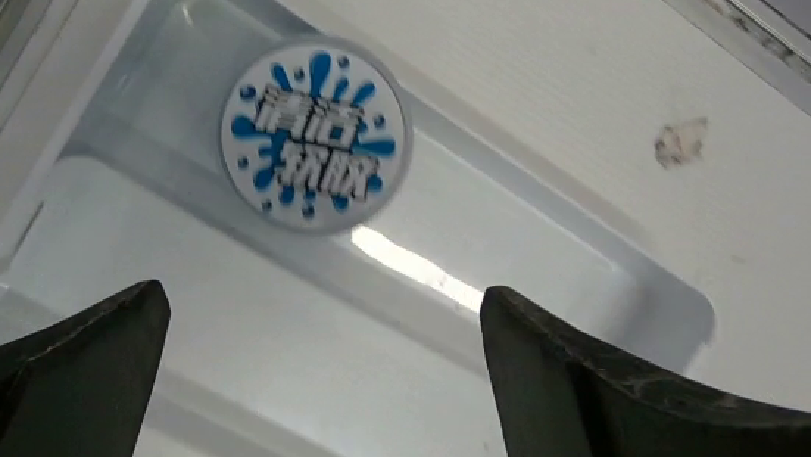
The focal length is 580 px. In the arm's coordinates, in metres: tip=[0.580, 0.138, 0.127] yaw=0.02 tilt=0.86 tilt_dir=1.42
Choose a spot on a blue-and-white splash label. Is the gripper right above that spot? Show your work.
Blue-and-white splash label: pixel (315, 127)
Where the gripper would land: (285, 260)
Gap right in the image ≈ 0.004 m
Gap up in the image ≈ 0.048 m
Image right, in the arm's axes = (cos(yaw), sin(yaw)) = (cos(0.02), sin(0.02)) = (1.000, 0.020)
Image up, in the arm's axes = (-sin(yaw), cos(yaw)) = (-0.020, 1.000)
Move = gap right × image right + gap up × image up = 0.004 × (1.000, 0.020) + 0.048 × (-0.020, 1.000) = (0.003, 0.048) m
New position = tip + move = (0.580, 0.138) + (0.003, 0.048) = (0.583, 0.186) m
Length of the move = √(0.003² + 0.048²) = 0.048 m
Lined up (within 0.02 m)? 0.048 ≥ 0.02, so no
